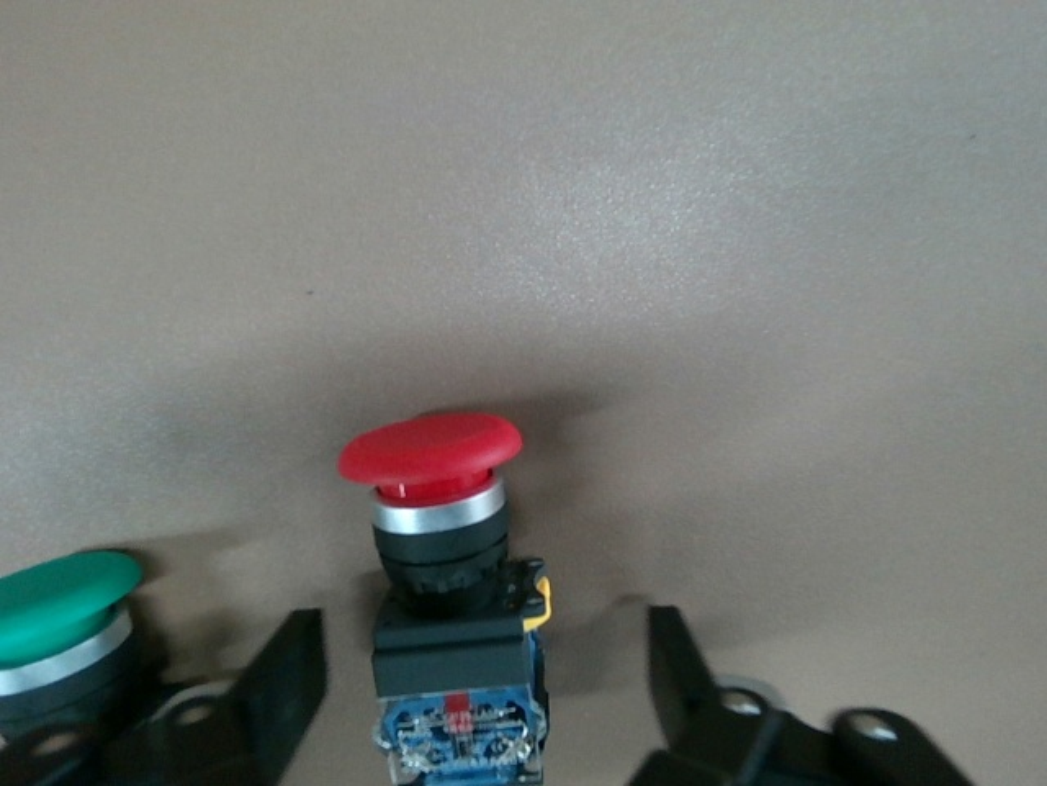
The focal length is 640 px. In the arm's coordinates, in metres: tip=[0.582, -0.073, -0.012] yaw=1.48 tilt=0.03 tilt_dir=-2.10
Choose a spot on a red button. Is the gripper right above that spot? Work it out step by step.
Red button: at (435, 557)
Going straight down, the gripper lands at: (485, 626)
Offset right in the image ≈ -0.008 m
Offset up in the image ≈ 0.030 m
Image right, in the arm's axes = (cos(yaw), sin(yaw)) = (cos(1.48), sin(1.48)) = (0.091, 0.996)
Image up, in the arm's axes = (-sin(yaw), cos(yaw)) = (-0.996, 0.091)
Move = offset right × image right + offset up × image up = -0.008 × (0.091, 0.996) + 0.030 × (-0.996, 0.091) = (-0.031, -0.005) m
Goal = tip + move = (0.582, -0.073) + (-0.031, -0.005) = (0.551, -0.078) m
Distance to move = √((-0.031)² + (-0.005)²) = 0.031 m
Lined up (within 0.02 m)? 0.031 ≥ 0.02, so no
